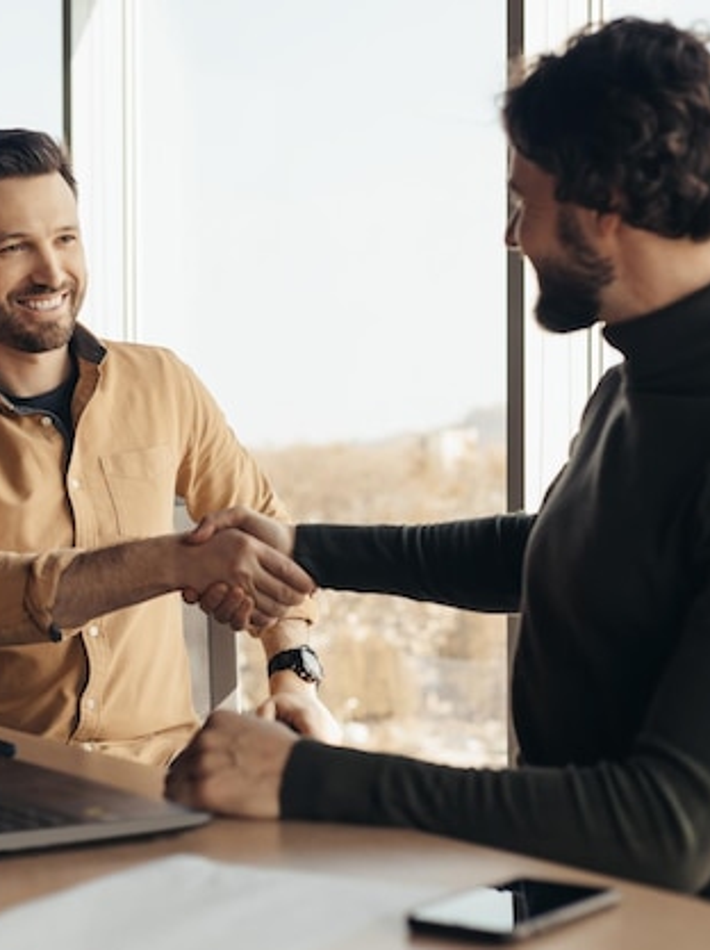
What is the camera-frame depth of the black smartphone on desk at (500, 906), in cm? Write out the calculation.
Opposite edges: (413, 934), (612, 889)
Physical span parallel to the image plane ~ 13.1 cm
Span in pixels = sqrt((612 - 413)**2 + (934 - 889)**2) = 204 px
Focal length ~ 1770 px
Depth = focal length * physical span / span in pixels = 1770 * 13.1 / 204 = 113.7 cm
